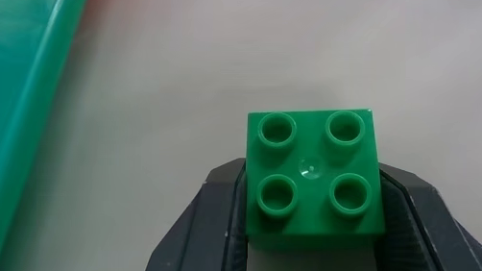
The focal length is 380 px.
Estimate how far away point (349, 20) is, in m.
0.128
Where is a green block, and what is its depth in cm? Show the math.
Position in the image: (311, 178)
Opposite edges: (247, 180), (380, 176)
Apparent span = √((380 − 247)² + (180 − 176)²) = 133 px
Actual span ≈ 2.9 cm
Depth = focal length × actual span ÷ apparent span = 380 × 2.9 ÷ 133 = 8.3 cm
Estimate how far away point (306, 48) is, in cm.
12.5
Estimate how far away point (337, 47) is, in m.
0.124
